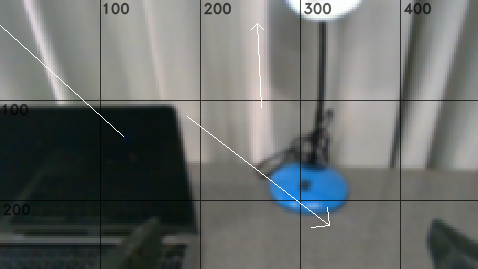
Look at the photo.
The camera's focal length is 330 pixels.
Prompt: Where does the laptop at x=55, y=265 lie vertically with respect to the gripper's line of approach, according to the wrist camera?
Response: That's 0.272 m down, gripper frame.

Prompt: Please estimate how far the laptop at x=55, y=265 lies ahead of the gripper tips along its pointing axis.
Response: 0.219 m along the approach axis.

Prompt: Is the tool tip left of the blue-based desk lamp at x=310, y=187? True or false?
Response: True.

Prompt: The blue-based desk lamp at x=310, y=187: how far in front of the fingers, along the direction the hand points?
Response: That'd be 0.361 m.

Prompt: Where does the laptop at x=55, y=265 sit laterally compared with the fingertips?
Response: 0.282 m left or so.

